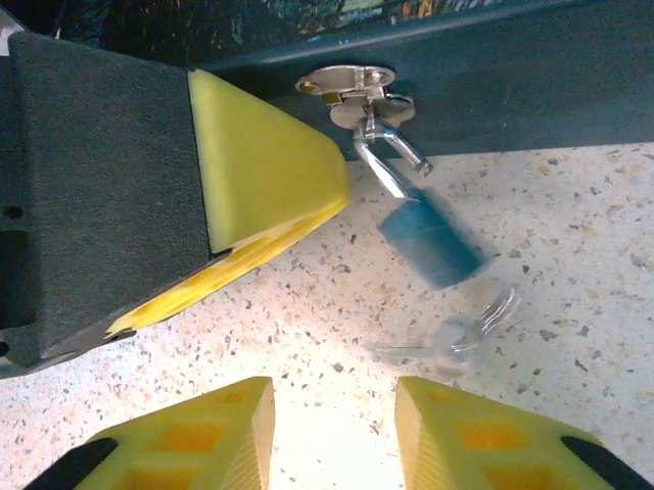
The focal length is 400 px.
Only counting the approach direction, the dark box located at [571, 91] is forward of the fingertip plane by 1 in.
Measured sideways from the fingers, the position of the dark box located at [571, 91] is 2 in right.
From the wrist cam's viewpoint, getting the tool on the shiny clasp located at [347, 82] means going up.
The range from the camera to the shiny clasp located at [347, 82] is 3 in.
